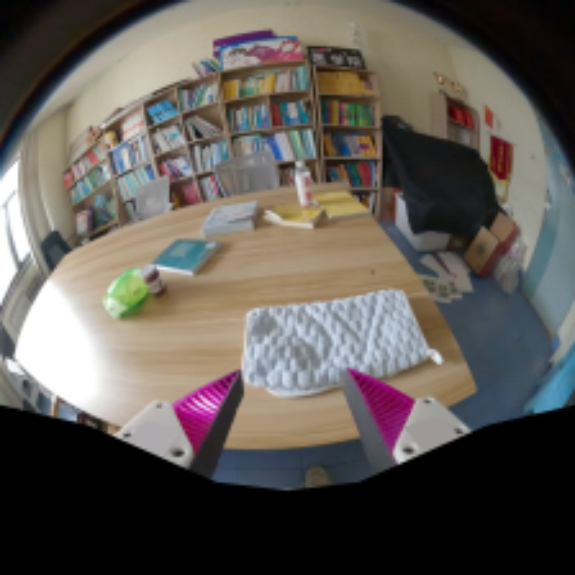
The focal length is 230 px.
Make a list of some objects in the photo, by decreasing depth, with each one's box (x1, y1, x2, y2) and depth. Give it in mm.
gray chair: [136, 177, 172, 221]; 1874 mm
cardboard box: [395, 193, 449, 252]; 1722 mm
gray chair: [216, 151, 280, 195]; 1588 mm
black cloth cover: [382, 116, 501, 236]; 1497 mm
yellow book: [313, 190, 372, 221]; 882 mm
gray book: [200, 200, 257, 239]; 847 mm
yellow book: [264, 205, 323, 228]; 822 mm
white bottle: [295, 159, 316, 208]; 802 mm
teal book: [151, 239, 221, 275]; 731 mm
green plastic bag: [103, 267, 149, 318]; 559 mm
small brown jar: [141, 264, 167, 295]; 558 mm

